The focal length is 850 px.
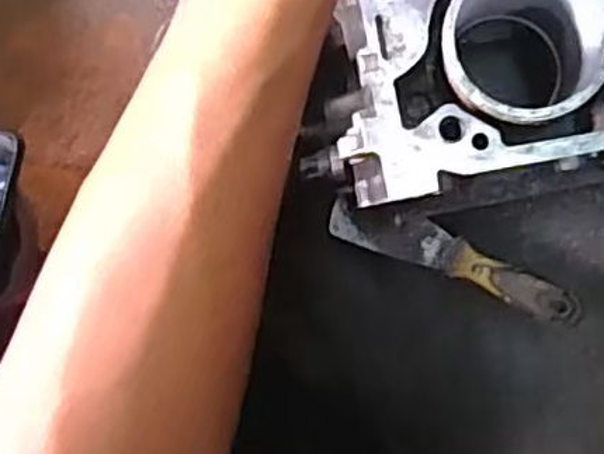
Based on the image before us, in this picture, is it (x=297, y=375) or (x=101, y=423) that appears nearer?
(x=101, y=423)

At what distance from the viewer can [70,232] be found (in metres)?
0.286

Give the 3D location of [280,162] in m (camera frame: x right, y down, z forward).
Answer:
(-0.008, -0.023, 0.293)

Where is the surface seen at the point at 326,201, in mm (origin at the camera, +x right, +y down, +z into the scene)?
(19, -20, 667)

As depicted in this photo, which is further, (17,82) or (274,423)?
(17,82)

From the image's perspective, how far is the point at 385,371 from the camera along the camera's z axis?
702 millimetres

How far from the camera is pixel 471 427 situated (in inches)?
28.29

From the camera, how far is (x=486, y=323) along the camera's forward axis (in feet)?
2.355

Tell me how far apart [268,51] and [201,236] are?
66 millimetres

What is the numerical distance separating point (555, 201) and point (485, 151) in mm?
290

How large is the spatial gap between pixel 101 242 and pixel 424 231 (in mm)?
409

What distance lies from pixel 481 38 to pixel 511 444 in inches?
13.36

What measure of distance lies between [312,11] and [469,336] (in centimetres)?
48.2

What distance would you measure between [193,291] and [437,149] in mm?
212

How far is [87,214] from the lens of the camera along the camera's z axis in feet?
0.933

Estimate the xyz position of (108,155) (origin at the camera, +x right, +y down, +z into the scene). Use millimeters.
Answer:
(-66, -24, 287)

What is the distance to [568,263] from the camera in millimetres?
705

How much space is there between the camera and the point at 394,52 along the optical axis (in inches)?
17.45

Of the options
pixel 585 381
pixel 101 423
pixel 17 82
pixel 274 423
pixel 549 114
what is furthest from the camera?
pixel 17 82

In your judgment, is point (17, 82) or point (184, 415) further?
point (17, 82)

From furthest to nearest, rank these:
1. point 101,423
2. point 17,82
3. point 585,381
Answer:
point 17,82, point 585,381, point 101,423

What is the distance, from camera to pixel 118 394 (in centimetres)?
25.7

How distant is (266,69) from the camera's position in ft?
0.915
